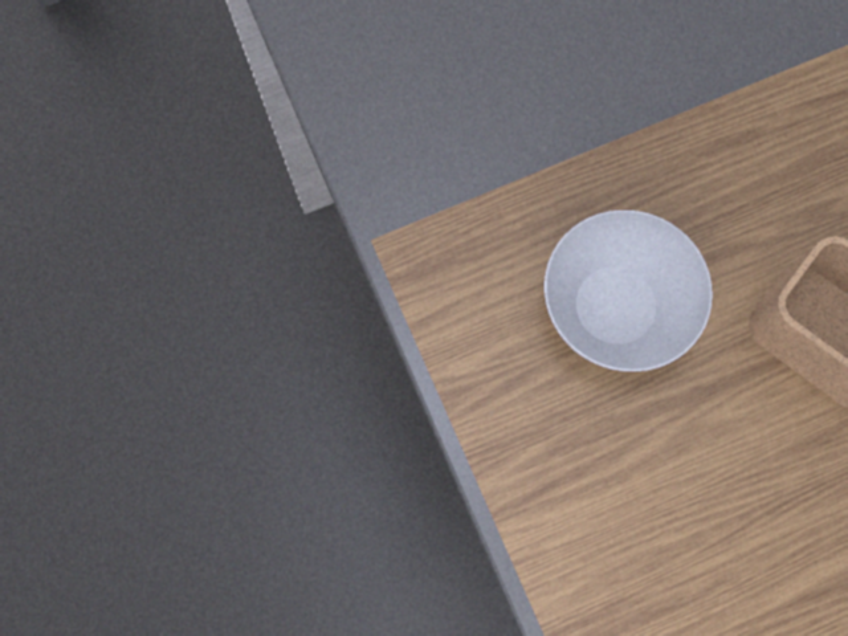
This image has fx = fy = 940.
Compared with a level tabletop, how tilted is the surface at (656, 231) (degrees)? 66°
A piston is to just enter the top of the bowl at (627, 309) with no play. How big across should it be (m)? 0.106 metres
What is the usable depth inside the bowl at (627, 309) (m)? 0.040 metres
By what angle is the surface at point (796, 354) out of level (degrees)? 90°
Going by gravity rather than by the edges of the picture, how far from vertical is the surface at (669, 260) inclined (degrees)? 35°
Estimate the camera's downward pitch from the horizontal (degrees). 76°
